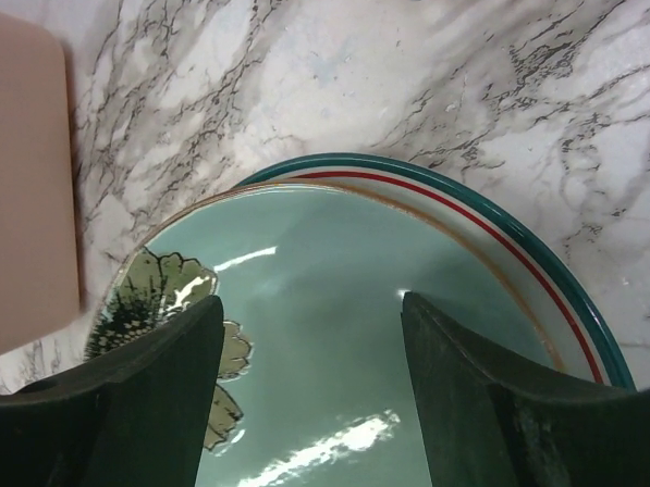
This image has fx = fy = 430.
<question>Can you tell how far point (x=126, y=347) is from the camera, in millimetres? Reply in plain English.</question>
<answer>From where the picture was taken, point (x=126, y=347) is about 98 millimetres away.</answer>
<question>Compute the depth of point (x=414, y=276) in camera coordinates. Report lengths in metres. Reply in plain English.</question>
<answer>In this image, the depth of point (x=414, y=276) is roughly 0.144 metres.</answer>
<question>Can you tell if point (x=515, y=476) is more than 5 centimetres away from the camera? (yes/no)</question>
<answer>Yes</answer>
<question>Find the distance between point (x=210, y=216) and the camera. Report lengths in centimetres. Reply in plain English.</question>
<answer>The z-distance from the camera to point (x=210, y=216) is 16.8 centimetres.</answer>
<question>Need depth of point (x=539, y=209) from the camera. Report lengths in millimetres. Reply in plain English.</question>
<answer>From the viewpoint of this photo, point (x=539, y=209) is 141 millimetres away.</answer>
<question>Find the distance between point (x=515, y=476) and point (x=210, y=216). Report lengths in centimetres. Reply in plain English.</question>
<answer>Measured point to point, point (x=515, y=476) and point (x=210, y=216) are 13.6 centimetres apart.</answer>
